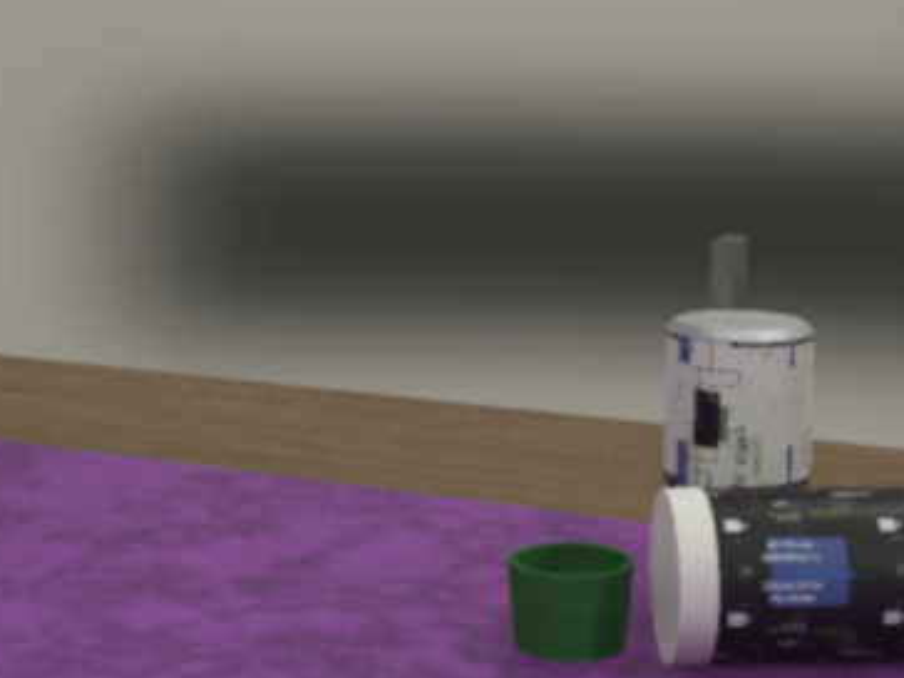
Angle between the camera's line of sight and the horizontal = 10 deg
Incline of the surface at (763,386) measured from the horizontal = 90 deg
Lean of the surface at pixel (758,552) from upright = 31 deg
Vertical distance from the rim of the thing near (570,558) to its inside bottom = 3.4cm
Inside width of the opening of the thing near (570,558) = 4.5cm
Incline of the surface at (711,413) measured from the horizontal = 90 deg
